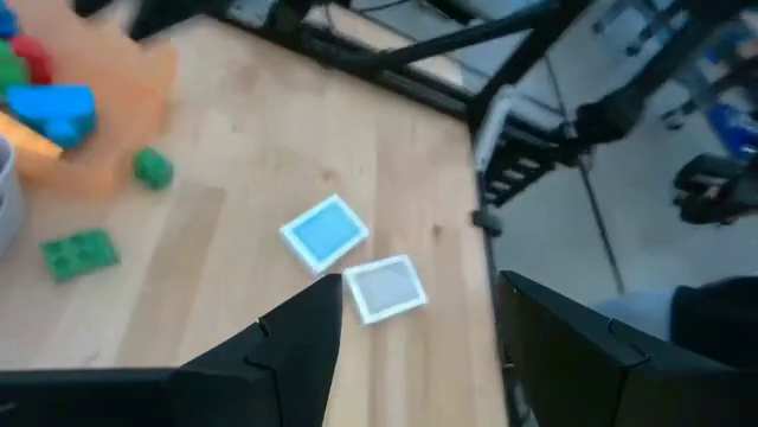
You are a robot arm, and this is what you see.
If objects were handed over in order from the top of the image to the bottom, which of the small blue plastic block at pixel (53, 108) or the green block at pixel (77, 254) would be handed over last?
the green block
To slide the small blue plastic block at pixel (53, 108) away from the centre of the photo, which side of it should I push, left or right?
right
The green block at pixel (77, 254) would end up on which side, right or left, if the picture were turned through 180°?
right
